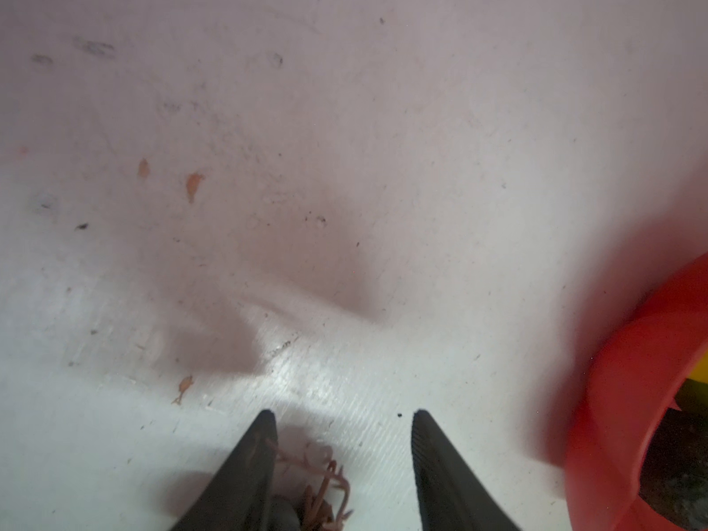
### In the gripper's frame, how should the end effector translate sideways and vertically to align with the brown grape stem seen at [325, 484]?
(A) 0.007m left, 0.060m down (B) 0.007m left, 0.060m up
(A) 0.007m left, 0.060m down

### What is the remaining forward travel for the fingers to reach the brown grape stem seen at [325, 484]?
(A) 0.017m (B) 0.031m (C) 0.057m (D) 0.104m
(A) 0.017m

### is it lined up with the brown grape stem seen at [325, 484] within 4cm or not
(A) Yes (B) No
(B) No

